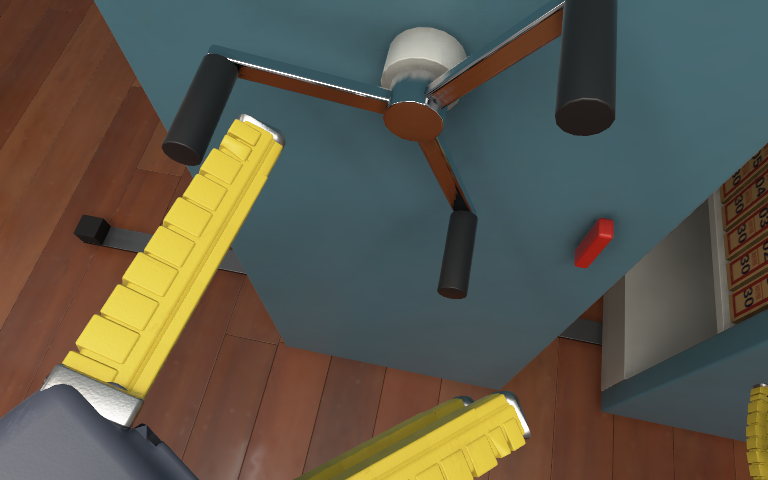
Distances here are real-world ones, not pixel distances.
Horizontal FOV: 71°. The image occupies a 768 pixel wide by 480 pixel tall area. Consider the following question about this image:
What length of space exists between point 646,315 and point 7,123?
189.8cm

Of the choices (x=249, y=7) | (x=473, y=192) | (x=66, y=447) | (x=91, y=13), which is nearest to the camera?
(x=66, y=447)

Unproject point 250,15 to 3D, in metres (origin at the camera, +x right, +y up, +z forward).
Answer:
(-0.100, 0.168, 0.405)

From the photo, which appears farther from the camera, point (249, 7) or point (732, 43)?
point (249, 7)

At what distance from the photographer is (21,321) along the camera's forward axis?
1.392 m

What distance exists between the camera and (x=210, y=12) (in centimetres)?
41.1

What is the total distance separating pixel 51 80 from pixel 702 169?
6.292ft

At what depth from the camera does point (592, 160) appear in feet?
1.554

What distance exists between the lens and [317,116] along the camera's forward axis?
498mm

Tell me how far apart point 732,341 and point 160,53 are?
34.06 inches

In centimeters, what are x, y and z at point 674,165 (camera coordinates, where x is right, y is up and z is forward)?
(24.6, 6.3, 45.8)

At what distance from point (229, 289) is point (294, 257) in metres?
0.690

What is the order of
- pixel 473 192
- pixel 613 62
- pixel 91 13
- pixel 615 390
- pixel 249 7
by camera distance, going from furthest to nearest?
1. pixel 91 13
2. pixel 615 390
3. pixel 473 192
4. pixel 249 7
5. pixel 613 62

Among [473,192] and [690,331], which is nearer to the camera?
[473,192]

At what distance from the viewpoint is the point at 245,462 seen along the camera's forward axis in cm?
125.1

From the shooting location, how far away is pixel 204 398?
131.3cm

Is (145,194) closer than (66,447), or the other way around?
(66,447)

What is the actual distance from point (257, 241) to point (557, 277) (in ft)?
1.383

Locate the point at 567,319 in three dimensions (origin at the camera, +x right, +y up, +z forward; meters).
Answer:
(0.277, -0.120, 0.814)

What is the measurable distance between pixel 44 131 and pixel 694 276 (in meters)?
1.872

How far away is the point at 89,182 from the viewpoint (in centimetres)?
157.8

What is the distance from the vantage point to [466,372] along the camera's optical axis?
3.994 ft

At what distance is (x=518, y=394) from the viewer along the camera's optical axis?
132.9cm
